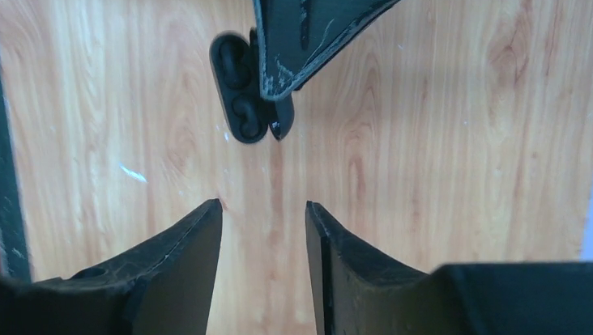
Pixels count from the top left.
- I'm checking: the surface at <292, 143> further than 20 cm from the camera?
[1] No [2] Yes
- 2
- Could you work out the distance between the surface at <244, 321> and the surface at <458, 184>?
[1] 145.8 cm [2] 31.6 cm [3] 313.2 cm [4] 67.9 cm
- 2
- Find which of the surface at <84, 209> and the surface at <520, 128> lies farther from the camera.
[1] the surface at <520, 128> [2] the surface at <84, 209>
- 1
